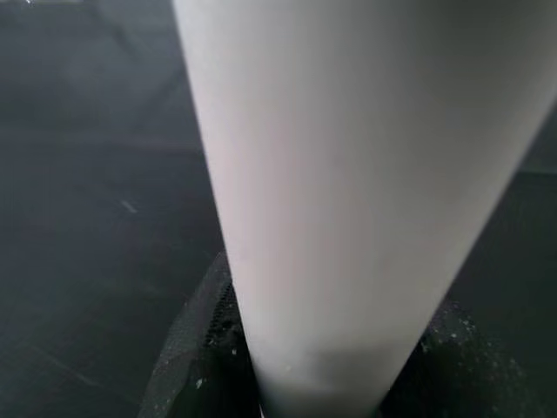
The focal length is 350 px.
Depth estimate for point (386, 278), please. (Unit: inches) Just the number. 1.9
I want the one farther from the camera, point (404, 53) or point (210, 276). point (210, 276)
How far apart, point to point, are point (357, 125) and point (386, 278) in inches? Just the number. 0.9
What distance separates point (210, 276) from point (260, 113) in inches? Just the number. 1.7
